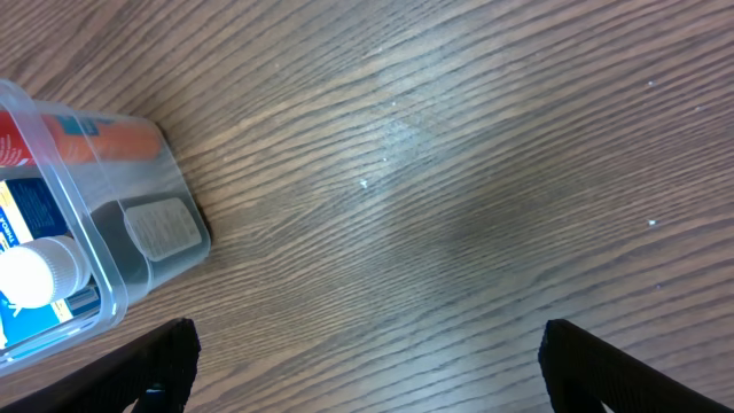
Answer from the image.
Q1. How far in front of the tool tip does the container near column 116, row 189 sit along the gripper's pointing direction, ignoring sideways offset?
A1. 0.120 meters

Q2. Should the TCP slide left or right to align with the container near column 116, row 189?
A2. left

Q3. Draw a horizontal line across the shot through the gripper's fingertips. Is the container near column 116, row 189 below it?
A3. no

